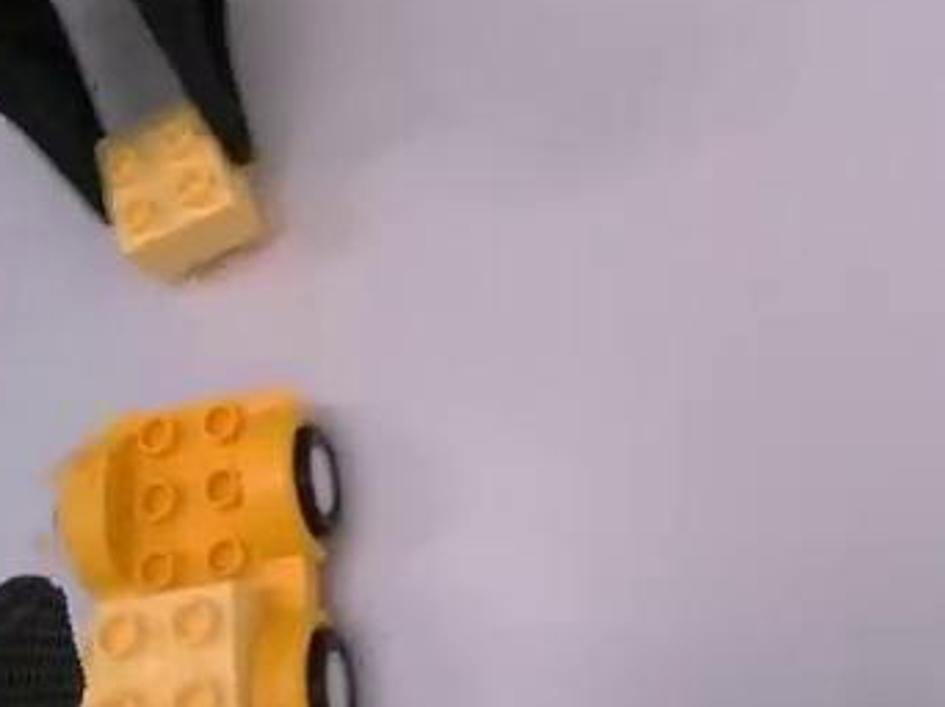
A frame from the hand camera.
**Question:** If a vertical crop line were drawn between the studded yellow block at (183, 211) and the black-rimmed wheel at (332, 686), which side, left or right, should you keep to retain the black-rimmed wheel? Answer in JSON.
**Answer:** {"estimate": "right"}

**Question:** Suppose the gripper grabbed at its current spot and missed the black-rimmed wheel; from the camera's view, was the black-rimmed wheel to the right or left of the miss? Answer in JSON.
**Answer:** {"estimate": "left"}

**Question:** If a curtain were drawn across the photo starting from the right edge, would the studded yellow block at (183, 211) be hidden before the centre is? Answer in JSON.
**Answer:** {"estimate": "no"}

**Question:** With a gradient filter shading the lower part of the frame, which of the studded yellow block at (183, 211) or the black-rimmed wheel receives heavier shading? Answer in JSON.
**Answer:** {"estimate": "the black-rimmed wheel"}

